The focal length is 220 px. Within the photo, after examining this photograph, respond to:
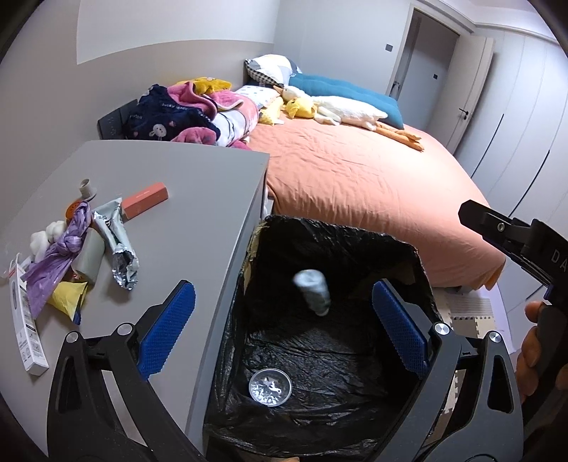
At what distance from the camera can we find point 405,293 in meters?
0.39

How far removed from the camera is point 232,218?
0.26 meters

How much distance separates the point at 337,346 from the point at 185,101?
29.49 inches

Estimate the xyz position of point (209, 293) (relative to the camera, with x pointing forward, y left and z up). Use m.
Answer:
(0.191, 0.072, -0.064)

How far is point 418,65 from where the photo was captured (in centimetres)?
261.6

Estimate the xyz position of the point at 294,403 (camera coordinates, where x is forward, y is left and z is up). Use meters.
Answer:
(0.334, -0.018, -0.359)

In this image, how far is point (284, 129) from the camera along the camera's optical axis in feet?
3.72

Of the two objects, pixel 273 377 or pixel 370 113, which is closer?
pixel 273 377

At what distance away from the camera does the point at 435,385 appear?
4.0 cm

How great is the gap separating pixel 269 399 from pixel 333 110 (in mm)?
1565

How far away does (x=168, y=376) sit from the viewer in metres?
0.13

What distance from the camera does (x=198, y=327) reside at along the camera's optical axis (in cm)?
16.7

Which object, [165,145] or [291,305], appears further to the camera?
[291,305]

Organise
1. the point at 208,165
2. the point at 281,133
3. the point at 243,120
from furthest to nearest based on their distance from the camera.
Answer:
the point at 281,133
the point at 243,120
the point at 208,165

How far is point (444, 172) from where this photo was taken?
1.18m

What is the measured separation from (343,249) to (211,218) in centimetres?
26.1

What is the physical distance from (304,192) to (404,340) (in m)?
0.75

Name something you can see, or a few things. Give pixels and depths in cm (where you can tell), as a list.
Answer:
- bed (355,185): 88.3 cm
- yellow wrapper (69,297)
- black bag (320,348): 42.1 cm
- crumpled foil wrapper (117,242)
- teal cushion (341,89): 152.6 cm
- knotted purple plastic bag (60,252)
